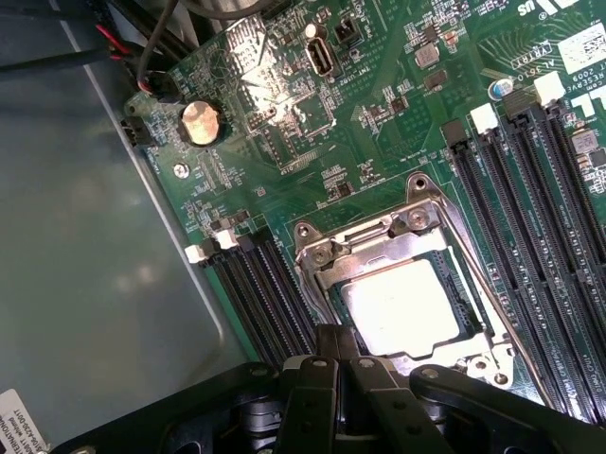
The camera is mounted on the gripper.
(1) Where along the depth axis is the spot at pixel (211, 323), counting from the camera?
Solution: around 196 millimetres
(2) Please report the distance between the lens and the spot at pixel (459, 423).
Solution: around 93 millimetres
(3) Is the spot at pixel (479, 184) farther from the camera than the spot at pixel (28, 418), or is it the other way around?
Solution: the spot at pixel (479, 184)
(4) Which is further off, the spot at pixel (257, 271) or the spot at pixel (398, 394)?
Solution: the spot at pixel (257, 271)
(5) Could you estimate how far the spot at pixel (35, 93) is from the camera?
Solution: around 152 millimetres
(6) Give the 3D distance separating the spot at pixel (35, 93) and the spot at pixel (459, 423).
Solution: around 192 millimetres
